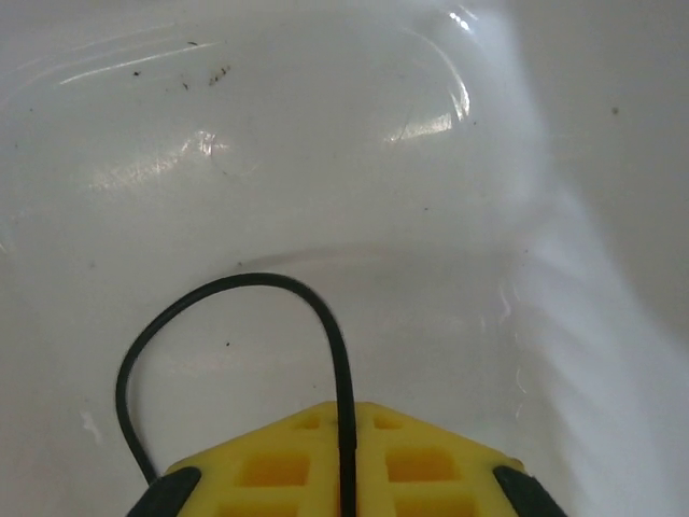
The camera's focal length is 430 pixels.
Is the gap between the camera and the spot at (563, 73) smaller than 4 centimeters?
No.
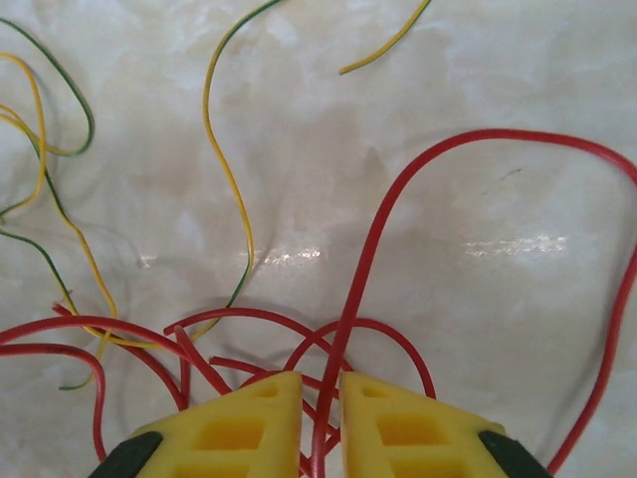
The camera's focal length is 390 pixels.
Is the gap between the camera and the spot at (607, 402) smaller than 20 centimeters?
Yes.
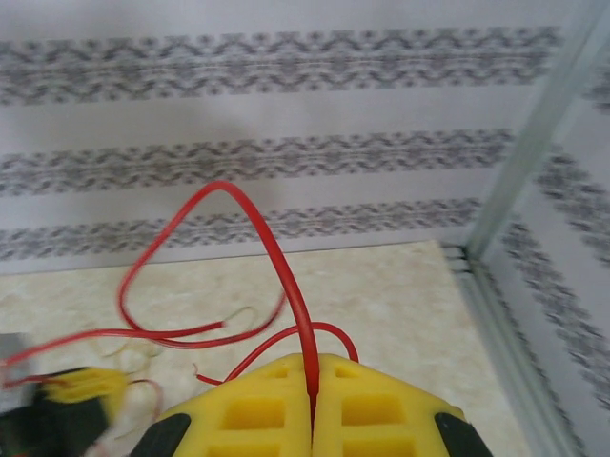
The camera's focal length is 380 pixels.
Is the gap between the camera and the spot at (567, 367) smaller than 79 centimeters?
Yes.
